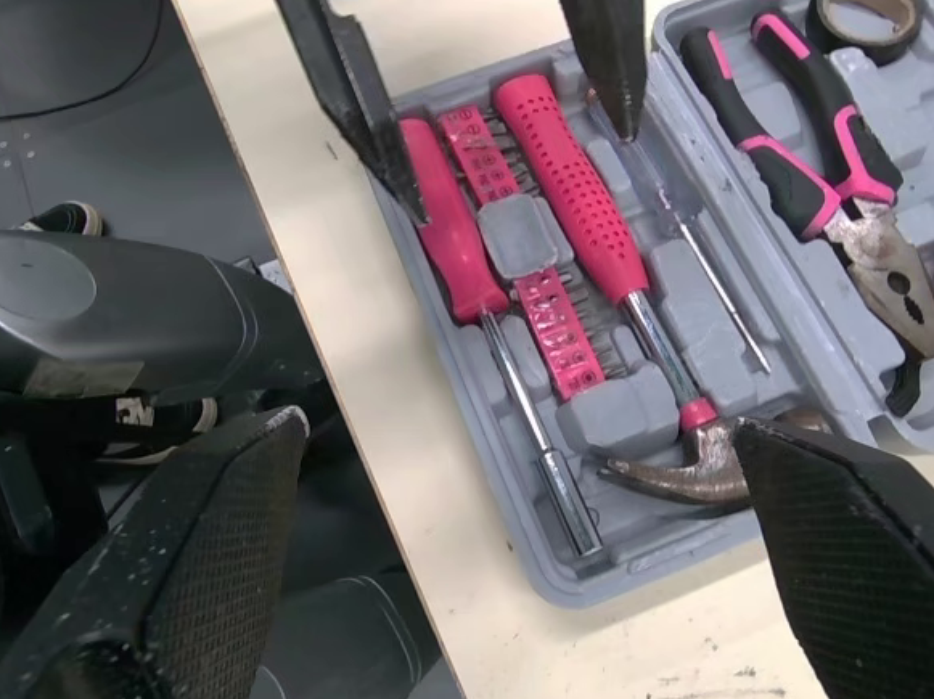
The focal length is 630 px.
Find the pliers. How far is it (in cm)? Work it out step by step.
Pixel: (844, 206)
Edge pixels: (789, 227), (894, 164)
Span in pixels = √((894 - 789)² + (227 - 164)²) = 122 px
Real span ≈ 4.6 cm
Depth = focal length × real span / span in pixels = 630 × 4.6 / 122 = 23.8 cm
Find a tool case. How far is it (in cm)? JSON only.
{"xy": [833, 355], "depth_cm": 20.9}
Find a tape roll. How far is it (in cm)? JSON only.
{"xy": [894, 50], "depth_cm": 24.8}
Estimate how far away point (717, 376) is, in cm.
21.1
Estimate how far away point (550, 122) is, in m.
0.24
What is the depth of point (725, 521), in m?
0.20
